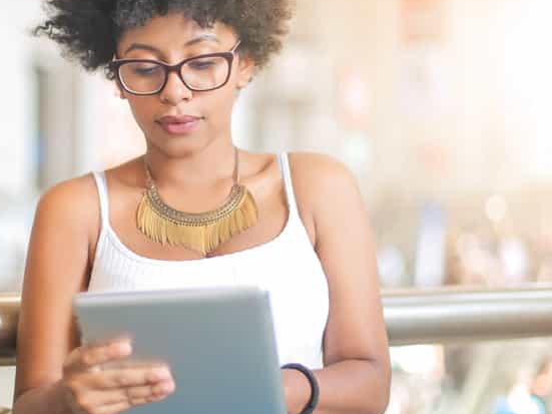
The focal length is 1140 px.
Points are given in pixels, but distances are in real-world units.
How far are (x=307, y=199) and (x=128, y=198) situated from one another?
255 millimetres

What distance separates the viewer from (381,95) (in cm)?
1747

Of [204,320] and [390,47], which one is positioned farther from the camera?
[390,47]

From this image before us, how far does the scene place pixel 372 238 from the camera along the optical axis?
1.67 meters

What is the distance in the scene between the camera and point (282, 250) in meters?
1.56

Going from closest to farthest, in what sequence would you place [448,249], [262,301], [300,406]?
[262,301] < [300,406] < [448,249]

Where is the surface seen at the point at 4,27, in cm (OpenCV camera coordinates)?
(-224, -148, 932)

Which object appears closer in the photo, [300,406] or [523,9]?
[300,406]

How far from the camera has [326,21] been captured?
52.9 feet

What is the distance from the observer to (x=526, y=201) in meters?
17.3

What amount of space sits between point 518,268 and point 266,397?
45.5 feet

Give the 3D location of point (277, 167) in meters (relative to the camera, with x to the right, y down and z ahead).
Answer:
(0.00, -0.06, 1.68)

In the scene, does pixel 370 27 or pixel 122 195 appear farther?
pixel 370 27

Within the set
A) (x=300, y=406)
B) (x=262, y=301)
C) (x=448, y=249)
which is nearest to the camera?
(x=262, y=301)

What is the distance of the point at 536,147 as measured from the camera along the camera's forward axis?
18600 mm

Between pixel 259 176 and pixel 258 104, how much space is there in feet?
42.3

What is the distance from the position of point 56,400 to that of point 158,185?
1.30 feet

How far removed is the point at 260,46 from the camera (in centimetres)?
174

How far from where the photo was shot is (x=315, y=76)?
15553 millimetres

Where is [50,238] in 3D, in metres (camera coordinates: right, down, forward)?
(-0.31, 0.04, 1.55)

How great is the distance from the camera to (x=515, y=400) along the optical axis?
2897 mm

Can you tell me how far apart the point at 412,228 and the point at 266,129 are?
3396mm

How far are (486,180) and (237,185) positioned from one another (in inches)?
678
